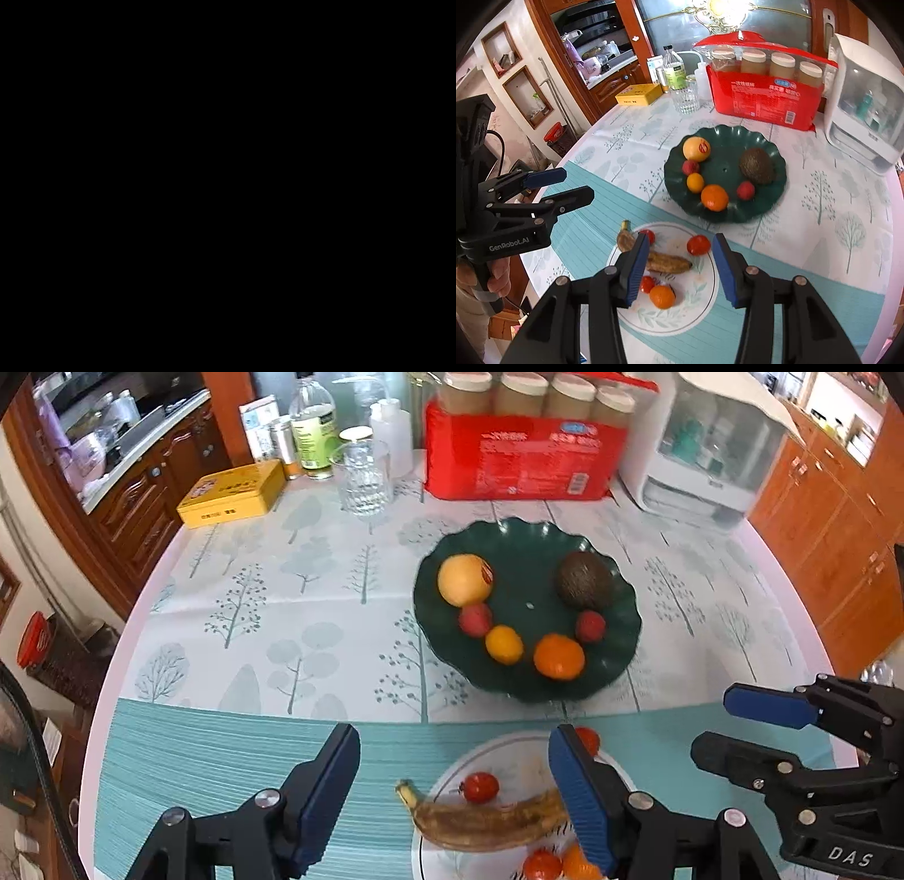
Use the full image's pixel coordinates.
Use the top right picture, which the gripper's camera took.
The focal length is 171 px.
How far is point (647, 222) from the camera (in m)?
0.316
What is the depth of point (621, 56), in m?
1.204
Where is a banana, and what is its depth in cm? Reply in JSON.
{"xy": [665, 263], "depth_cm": 23.9}
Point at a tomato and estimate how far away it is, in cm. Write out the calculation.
Pixel: (698, 244)
Opposite edges: (695, 235), (701, 255)
Size in pixels = sqrt((701 - 695)**2 + (255 - 235)**2) = 21 px
Actual size ~ 3.2 cm
Distance from the camera = focal length * actual size / size in pixels = 171 * 3.2 / 21 = 26.1 cm
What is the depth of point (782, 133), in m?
0.362
